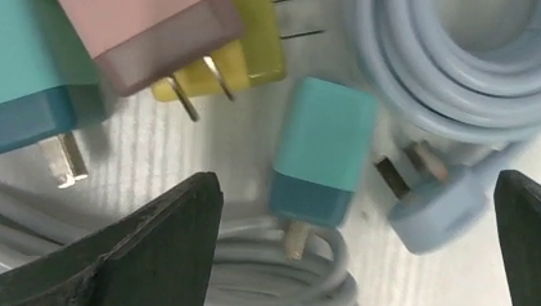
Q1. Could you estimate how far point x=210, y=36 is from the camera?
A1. The depth is 16 cm.

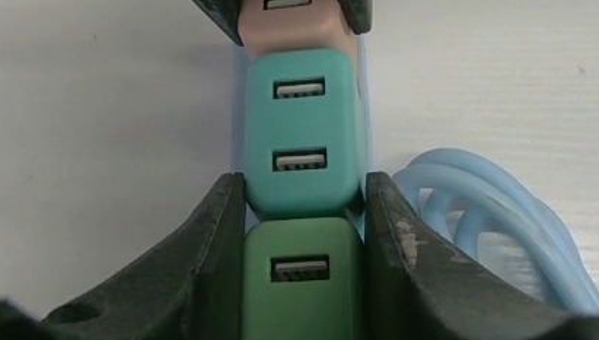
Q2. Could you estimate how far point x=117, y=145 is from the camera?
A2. The depth is 23 cm.

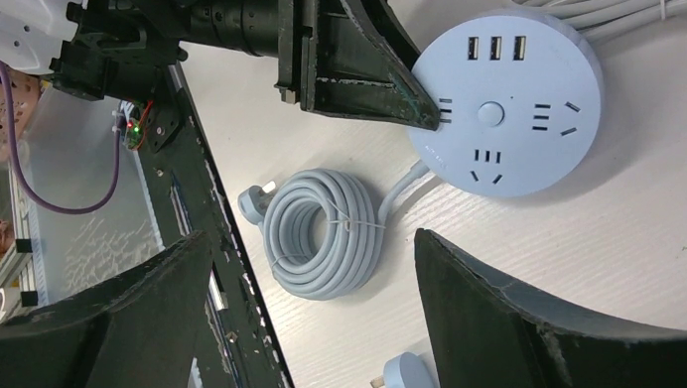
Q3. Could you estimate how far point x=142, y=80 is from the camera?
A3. The depth is 53 cm.

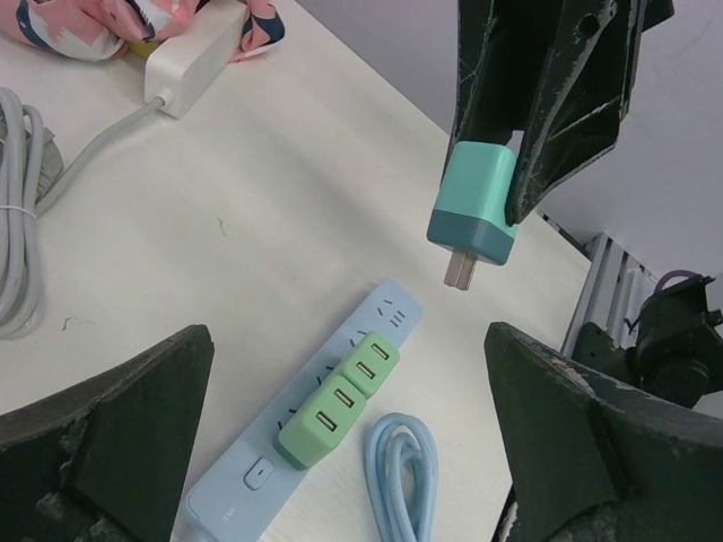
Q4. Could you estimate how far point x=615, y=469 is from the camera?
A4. The depth is 8 cm.

